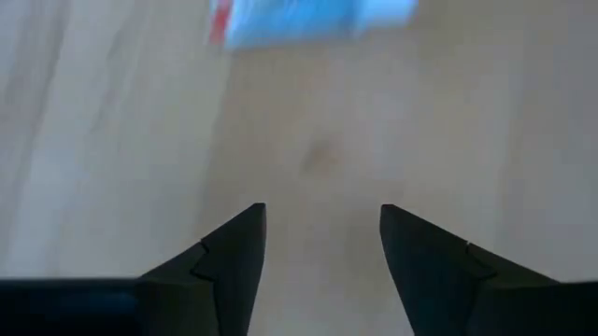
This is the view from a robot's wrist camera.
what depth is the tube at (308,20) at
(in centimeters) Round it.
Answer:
Maybe 16 centimeters.
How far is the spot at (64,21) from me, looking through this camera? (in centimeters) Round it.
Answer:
Its depth is about 17 centimeters.
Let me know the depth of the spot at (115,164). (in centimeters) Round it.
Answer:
Maybe 15 centimeters.
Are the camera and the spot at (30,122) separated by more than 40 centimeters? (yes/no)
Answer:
No
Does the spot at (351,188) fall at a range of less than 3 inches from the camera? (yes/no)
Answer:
No
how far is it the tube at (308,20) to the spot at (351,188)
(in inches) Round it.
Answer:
About 4 inches, straight-line.
